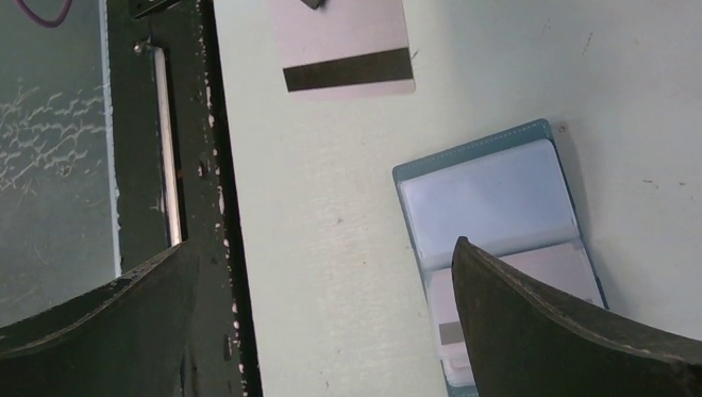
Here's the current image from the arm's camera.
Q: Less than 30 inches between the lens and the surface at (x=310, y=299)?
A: yes
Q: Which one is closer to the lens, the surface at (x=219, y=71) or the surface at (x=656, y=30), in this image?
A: the surface at (x=656, y=30)
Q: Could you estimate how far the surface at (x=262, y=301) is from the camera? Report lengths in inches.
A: 14.1 inches
